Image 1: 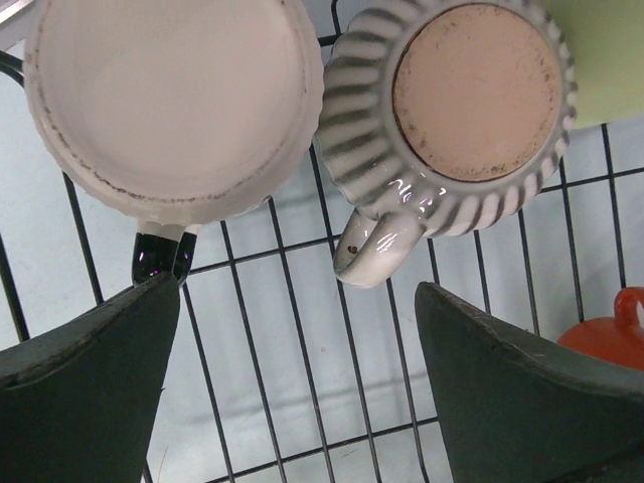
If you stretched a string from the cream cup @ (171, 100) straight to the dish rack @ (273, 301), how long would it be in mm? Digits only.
153
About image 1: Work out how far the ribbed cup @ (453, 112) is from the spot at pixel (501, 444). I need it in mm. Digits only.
103
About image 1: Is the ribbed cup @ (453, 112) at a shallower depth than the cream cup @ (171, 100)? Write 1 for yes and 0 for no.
0
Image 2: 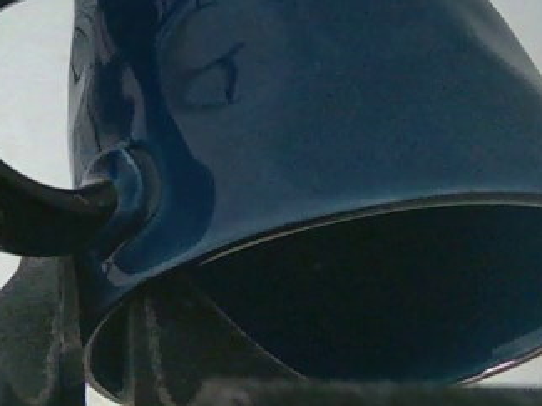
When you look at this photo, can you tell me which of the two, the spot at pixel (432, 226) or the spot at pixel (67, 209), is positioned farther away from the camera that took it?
spot at pixel (432, 226)
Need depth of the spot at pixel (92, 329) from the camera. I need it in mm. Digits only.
97
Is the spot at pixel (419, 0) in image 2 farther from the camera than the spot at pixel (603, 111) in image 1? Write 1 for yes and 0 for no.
0
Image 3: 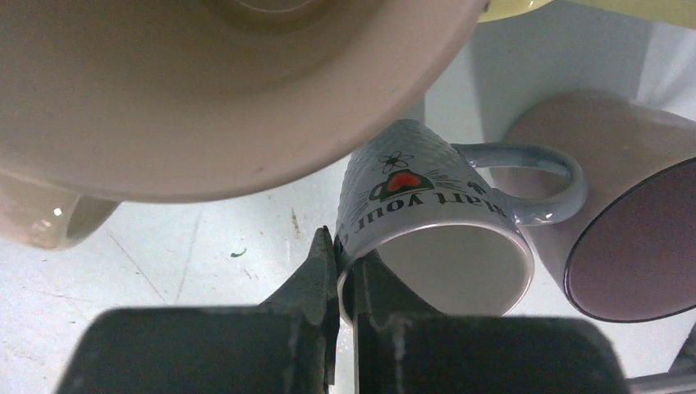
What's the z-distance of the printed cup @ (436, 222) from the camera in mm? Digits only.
102
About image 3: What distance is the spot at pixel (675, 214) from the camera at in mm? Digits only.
133
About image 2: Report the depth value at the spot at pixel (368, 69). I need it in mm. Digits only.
108
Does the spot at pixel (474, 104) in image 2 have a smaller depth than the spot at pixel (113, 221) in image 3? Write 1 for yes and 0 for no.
1
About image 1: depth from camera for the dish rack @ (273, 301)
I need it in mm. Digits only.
250
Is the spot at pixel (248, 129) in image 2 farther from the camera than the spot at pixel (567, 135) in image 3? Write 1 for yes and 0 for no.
0
